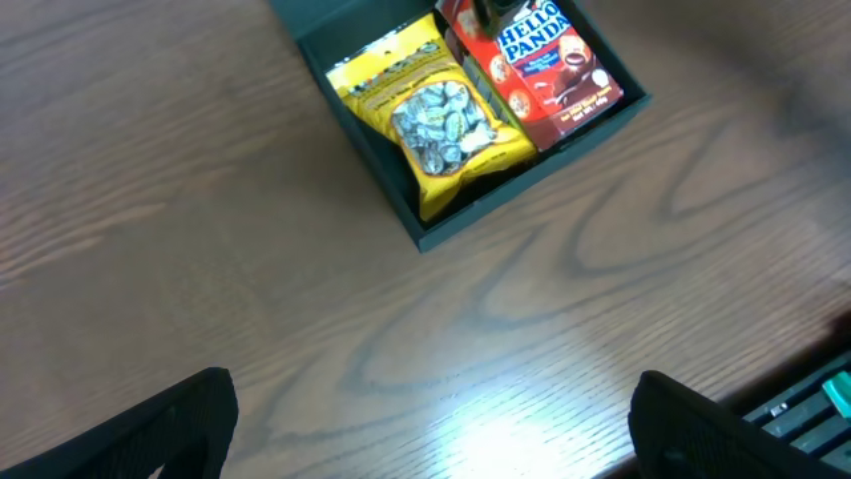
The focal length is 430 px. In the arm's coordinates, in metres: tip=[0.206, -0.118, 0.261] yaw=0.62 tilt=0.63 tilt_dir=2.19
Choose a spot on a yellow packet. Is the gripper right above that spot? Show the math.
Yellow packet: pixel (403, 85)
Where the gripper would land: (426, 338)
Gap right in the image: about -0.023 m
Gap up in the image: about 0.206 m
Image right, in the arm's axes = (cos(yaw), sin(yaw)) = (cos(0.62), sin(0.62)) = (0.814, 0.581)
Image up, in the arm's axes = (-sin(yaw), cos(yaw)) = (-0.581, 0.814)
Move = gap right * image right + gap up * image up = -0.023 * (0.814, 0.581) + 0.206 * (-0.581, 0.814) = (-0.138, 0.154) m
Target = tip + move = (0.206, -0.118) + (-0.138, 0.154) = (0.068, 0.036) m
Length of the move = sqrt((-0.138)^2 + 0.154^2) = 0.207 m
Lined up (within 0.02 m)? 0.207 >= 0.02, so no
